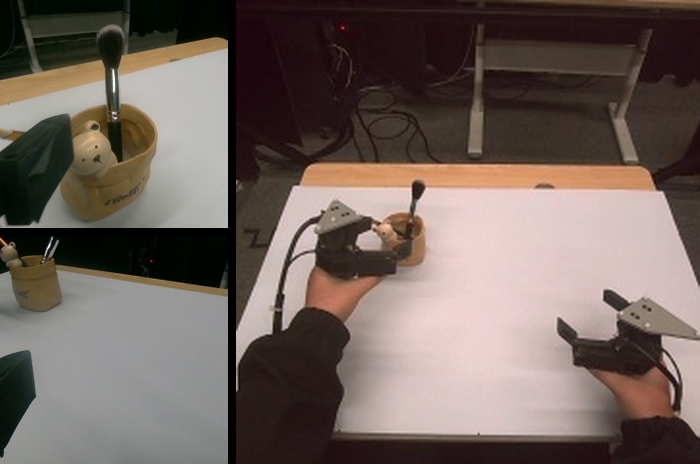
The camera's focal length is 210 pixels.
| proximity winner pixel 183,72 vs the tan bear pot at 106,161 | the tan bear pot at 106,161 |
| farther item, pixel 95,131 vs pixel 193,208 | pixel 193,208 |
| range to pixel 90,149 | 12 centimeters |
| camera range to pixel 169,169 | 23 centimeters |
| pixel 65,101 distance from viewpoint | 31 centimeters |
| pixel 164,40 distance to camera | 232 centimeters |
